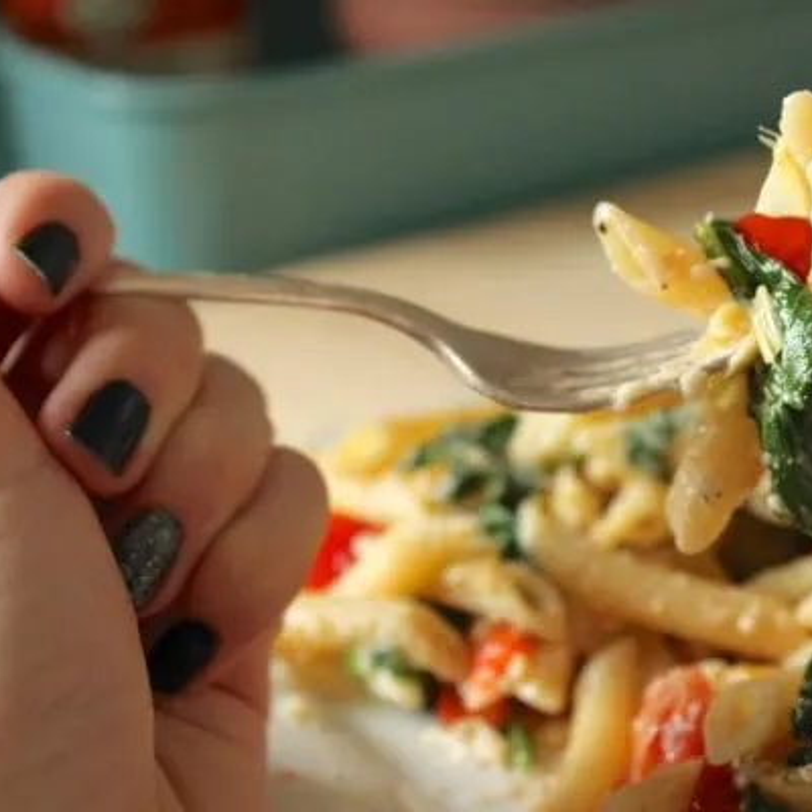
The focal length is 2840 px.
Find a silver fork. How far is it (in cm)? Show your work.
Pixel: (461, 346)
Edge pixels: (114, 279), (717, 370)
Span in pixels = sqrt((717 - 114)^2 + (370 - 279)^2) = 610 px
Actual span ≈ 9.2 cm
Depth = focal length * actual span / span in pixels = 2840 * 9.2 / 610 = 42.8 cm
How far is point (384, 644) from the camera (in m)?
0.508
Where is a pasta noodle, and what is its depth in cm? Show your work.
Pixel: (664, 597)
Edge pixels: (526, 549), (800, 642)
Span in pixels = sqrt((800 - 526)^2 + (642 - 549)^2) = 289 px
Actual span ≈ 5.1 cm
Depth = focal length * actual span / span in pixels = 2840 * 5.1 / 289 = 50.1 cm
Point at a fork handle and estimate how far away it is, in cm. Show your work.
Pixel: (287, 295)
Edge pixels: (112, 279), (465, 327)
Span in pixels = sqrt((465 - 112)^2 + (327 - 279)^2) = 356 px
Actual span ≈ 5.4 cm
Depth = focal length * actual span / span in pixels = 2840 * 5.4 / 356 = 43.1 cm
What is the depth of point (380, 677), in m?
0.509
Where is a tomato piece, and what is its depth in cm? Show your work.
Pixel: (670, 721)
Edge pixels: (638, 780), (697, 668)
Span in pixels = sqrt((697 - 638)^2 + (780 - 668)^2) = 127 px
Actual span ≈ 2.1 cm
Depth = focal length * actual span / span in pixels = 2840 * 2.1 / 127 = 47.0 cm
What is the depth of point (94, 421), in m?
0.426
